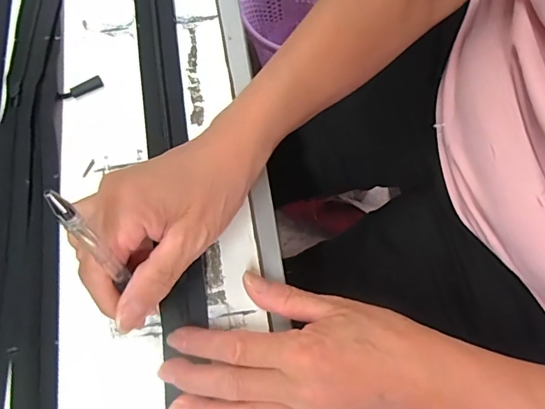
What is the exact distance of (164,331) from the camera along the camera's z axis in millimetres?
292

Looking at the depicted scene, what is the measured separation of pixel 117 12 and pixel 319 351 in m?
0.297

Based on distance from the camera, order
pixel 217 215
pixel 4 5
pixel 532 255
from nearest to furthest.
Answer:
pixel 217 215 → pixel 532 255 → pixel 4 5

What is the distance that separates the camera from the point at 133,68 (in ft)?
1.107

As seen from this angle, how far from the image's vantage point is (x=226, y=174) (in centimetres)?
25.4

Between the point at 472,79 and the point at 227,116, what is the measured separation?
0.203m

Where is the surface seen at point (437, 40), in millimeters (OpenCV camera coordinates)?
(157, -155, 411)

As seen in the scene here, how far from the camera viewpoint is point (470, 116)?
0.343m

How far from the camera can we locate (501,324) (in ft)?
1.239

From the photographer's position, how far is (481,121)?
1.099 feet

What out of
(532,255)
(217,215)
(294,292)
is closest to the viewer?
(217,215)

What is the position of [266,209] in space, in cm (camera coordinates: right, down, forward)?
(-0.4, 0.3, 30.9)

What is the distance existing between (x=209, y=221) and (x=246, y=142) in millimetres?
54

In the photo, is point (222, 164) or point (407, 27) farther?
point (407, 27)

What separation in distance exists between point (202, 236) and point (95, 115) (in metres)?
0.152

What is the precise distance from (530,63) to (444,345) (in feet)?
0.613

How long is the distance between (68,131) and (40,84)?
0.128 ft

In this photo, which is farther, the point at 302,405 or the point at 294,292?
the point at 294,292

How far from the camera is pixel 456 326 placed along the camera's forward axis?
1.224 feet

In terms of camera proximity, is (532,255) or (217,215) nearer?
(217,215)

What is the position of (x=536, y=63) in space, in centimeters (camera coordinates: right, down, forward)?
(16.6, -8.9, 27.1)

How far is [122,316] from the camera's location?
237mm

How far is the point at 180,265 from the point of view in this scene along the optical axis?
0.794 ft
